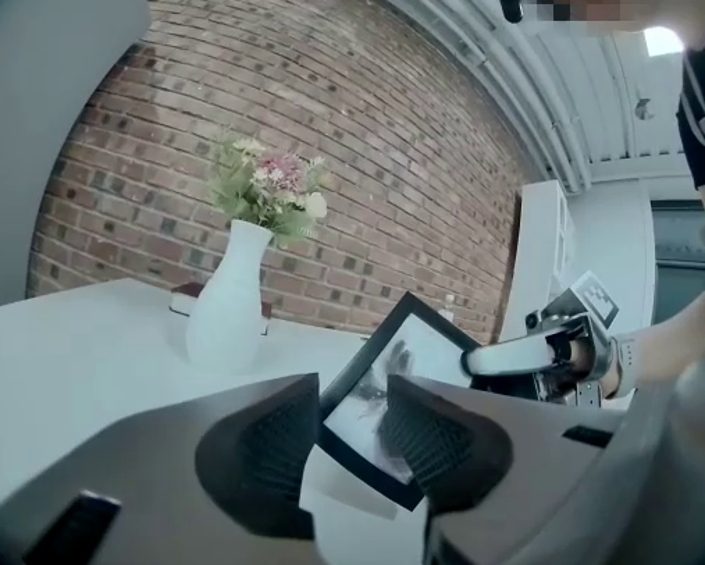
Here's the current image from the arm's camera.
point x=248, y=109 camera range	49.1 cm
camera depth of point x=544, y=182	103.9 cm
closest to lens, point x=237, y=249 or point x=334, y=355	point x=237, y=249
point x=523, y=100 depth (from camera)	98.8 cm
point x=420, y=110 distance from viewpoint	77.4 cm
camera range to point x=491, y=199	108.4 cm
